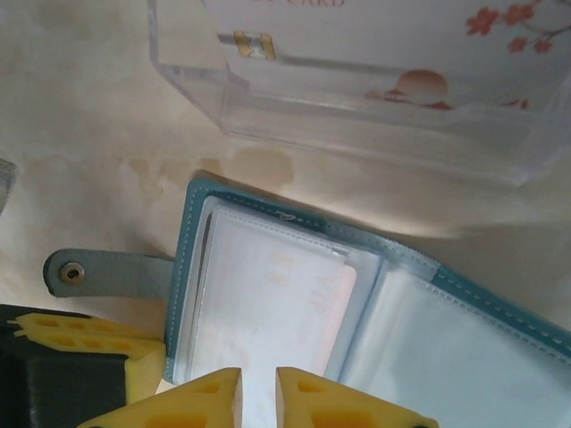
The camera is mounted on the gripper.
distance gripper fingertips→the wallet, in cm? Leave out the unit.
5.3

